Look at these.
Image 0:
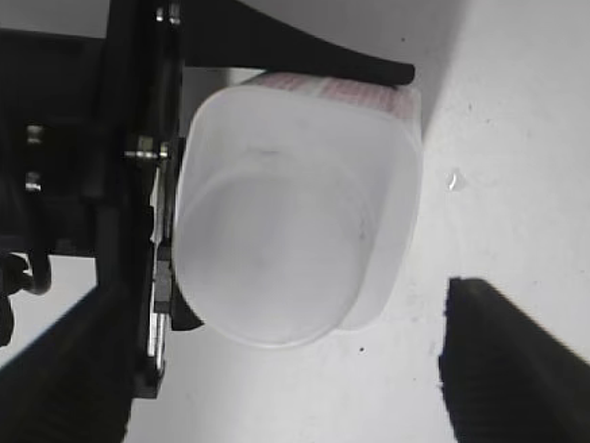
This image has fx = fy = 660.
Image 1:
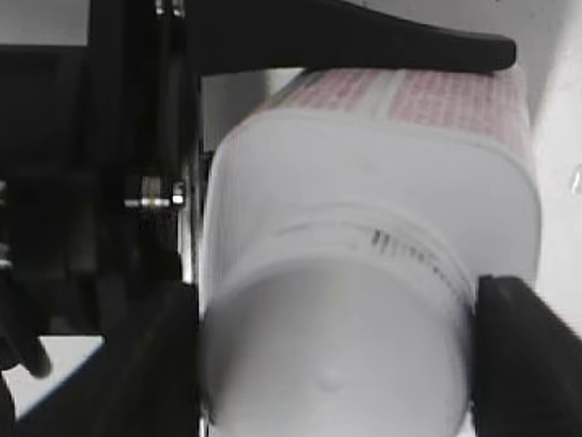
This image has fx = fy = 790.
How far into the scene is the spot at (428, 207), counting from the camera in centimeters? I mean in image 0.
roughly 24.7 centimeters
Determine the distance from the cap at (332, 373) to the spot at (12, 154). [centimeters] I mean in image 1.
roughly 8.0 centimeters
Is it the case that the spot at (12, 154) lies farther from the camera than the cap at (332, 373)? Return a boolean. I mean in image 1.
true
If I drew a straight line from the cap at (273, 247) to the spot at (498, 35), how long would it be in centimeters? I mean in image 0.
roughly 13.3 centimeters
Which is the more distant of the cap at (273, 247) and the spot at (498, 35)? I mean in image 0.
the spot at (498, 35)
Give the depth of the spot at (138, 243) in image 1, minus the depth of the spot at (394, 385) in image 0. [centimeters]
-11.4 centimeters
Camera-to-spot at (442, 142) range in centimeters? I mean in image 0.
roughly 23.7 centimeters
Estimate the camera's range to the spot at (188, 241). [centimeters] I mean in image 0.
roughly 13.3 centimeters
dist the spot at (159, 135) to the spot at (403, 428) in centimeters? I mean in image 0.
roughly 17.4 centimeters
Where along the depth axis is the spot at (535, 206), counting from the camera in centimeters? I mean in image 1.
roughly 12.3 centimeters
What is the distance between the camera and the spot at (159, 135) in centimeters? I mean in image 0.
roughly 18.2 centimeters
